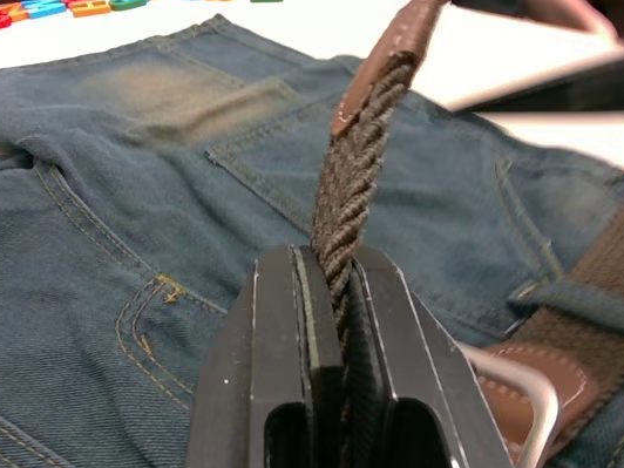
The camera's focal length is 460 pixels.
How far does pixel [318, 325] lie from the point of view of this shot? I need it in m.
0.065 m.

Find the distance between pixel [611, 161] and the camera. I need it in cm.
28.7 cm.

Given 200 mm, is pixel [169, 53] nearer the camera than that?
No.

